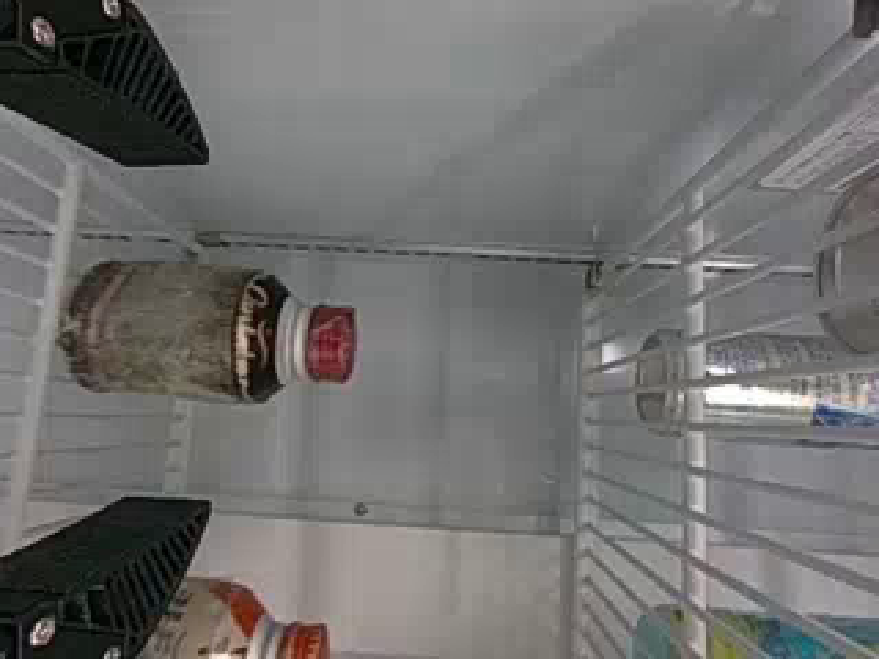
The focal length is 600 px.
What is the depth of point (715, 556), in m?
0.40
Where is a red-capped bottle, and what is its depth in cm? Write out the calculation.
Location: (188, 330)
Endpoints: (63, 320), (356, 344)
Span in the image = √((356 - 63)² + (344 - 320)²) = 294 px
Real span ≈ 13.0 cm
Depth = focal length × real span / span in the image = 600 × 13.0 / 294 = 26.5 cm
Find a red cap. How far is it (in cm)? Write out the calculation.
Location: (330, 352)
Endpoints: (328, 379), (334, 308)
Span in the image = √((334 - 328)² + (379 - 308)²) = 71 px
Real span ≈ 3.3 cm
Depth = focal length × real span / span in the image = 600 × 3.3 / 71 = 27.9 cm
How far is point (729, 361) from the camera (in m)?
0.27
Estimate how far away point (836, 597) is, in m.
0.39
